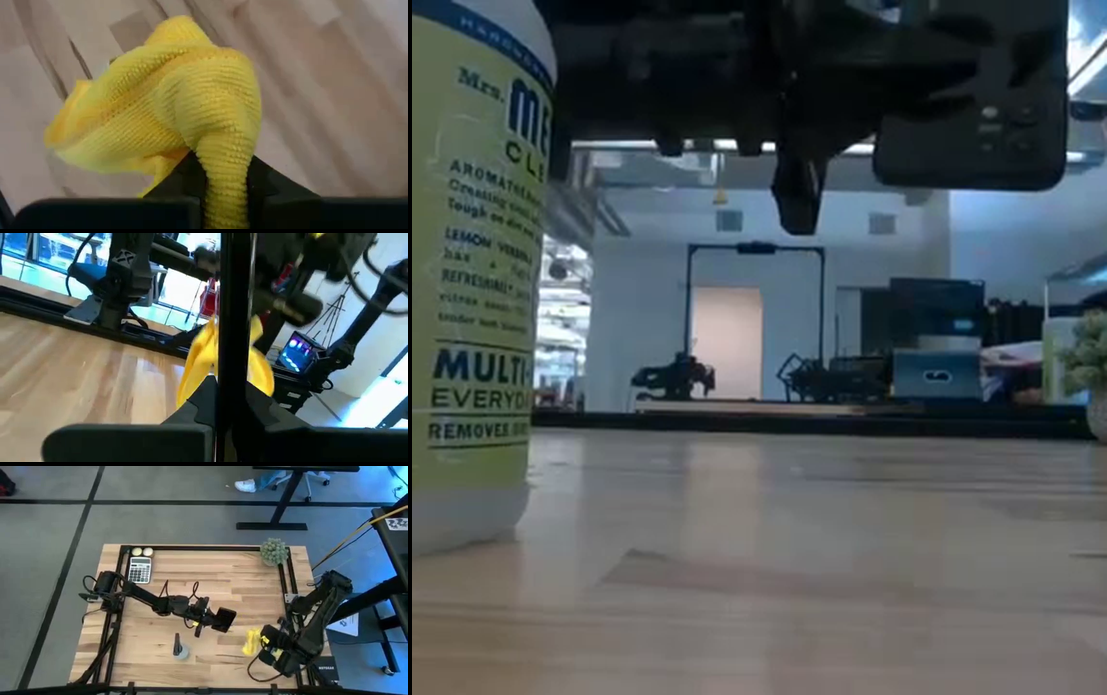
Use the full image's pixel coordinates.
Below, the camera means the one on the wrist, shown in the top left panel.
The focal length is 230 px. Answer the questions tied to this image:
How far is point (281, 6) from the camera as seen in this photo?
0.281 m

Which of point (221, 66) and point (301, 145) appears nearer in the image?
point (221, 66)

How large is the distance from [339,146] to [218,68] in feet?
0.738

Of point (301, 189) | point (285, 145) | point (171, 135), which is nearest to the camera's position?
point (301, 189)

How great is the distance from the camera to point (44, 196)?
0.241 m

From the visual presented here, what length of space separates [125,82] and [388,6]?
347 millimetres

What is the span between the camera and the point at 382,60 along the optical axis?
26.9 centimetres

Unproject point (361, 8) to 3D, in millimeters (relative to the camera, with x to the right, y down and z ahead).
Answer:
(196, -132, 282)

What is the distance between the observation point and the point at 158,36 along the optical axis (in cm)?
10.0

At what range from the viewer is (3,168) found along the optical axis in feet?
0.782

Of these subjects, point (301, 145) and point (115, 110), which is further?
point (301, 145)

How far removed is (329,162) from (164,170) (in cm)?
21.2

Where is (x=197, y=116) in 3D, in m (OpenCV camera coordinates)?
(-0.002, 0.001, 0.077)

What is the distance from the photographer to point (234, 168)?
0.074m

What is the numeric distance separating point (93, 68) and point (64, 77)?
37 mm

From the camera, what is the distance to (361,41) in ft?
0.894

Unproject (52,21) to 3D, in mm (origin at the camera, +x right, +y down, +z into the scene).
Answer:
(-186, -114, 270)

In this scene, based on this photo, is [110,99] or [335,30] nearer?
[110,99]

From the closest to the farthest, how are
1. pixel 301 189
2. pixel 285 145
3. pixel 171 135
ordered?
pixel 301 189 < pixel 171 135 < pixel 285 145

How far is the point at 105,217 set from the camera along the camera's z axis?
35 mm

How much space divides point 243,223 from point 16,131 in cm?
28.2

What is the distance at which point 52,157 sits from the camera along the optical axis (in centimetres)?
24.4

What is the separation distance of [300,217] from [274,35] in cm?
26.5
